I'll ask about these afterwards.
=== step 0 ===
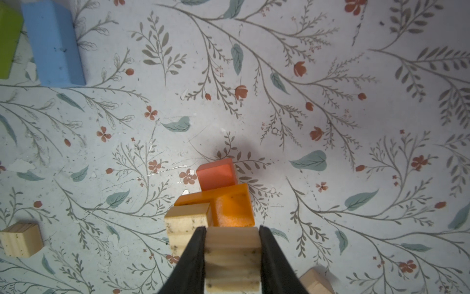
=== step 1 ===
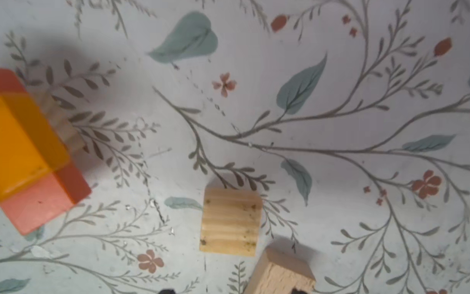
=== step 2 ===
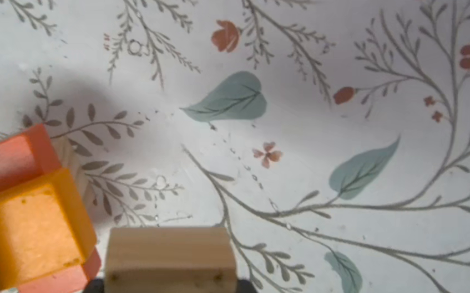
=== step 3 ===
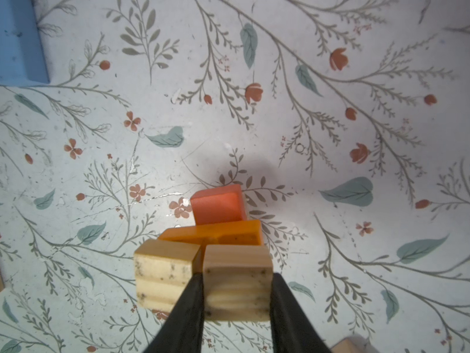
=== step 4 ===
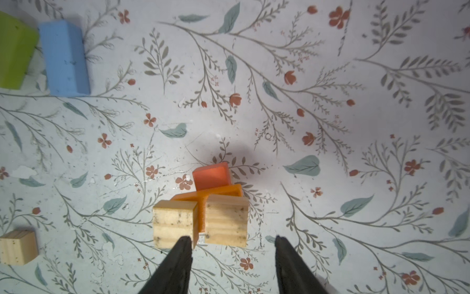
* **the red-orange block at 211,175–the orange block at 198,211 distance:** 2.9 cm
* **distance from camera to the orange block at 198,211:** 13.3 cm
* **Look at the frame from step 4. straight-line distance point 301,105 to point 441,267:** 20.3 cm
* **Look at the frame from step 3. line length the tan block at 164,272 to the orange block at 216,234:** 2.9 cm
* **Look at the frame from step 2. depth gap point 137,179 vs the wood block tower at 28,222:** 4.7 cm
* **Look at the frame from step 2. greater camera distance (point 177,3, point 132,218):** point 132,218
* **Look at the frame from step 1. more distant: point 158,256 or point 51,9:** point 158,256
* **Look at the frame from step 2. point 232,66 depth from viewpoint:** 15.2 cm
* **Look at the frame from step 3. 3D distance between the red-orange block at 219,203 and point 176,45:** 9.9 cm
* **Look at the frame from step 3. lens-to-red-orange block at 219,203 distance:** 11.4 cm
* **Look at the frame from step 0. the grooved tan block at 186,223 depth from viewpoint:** 10.9 cm
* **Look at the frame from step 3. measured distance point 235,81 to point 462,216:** 17.0 cm
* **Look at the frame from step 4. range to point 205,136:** 17.5 cm
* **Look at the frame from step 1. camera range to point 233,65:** 13.1 cm
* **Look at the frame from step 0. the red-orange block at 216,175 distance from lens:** 13.3 cm
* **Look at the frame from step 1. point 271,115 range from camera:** 13.6 cm
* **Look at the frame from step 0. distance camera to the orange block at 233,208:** 12.1 cm
